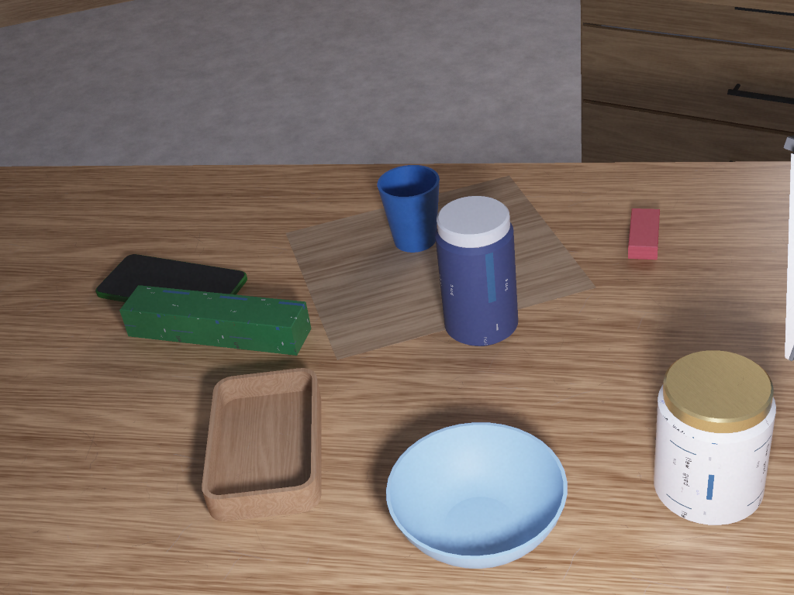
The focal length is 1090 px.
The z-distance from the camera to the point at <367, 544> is 88.5 centimeters.
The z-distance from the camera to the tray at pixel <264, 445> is 98.3 centimeters.
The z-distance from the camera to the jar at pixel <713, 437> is 80.2 centimeters.
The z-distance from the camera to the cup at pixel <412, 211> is 115.8 centimeters.
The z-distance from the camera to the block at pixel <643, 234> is 115.2 centimeters.
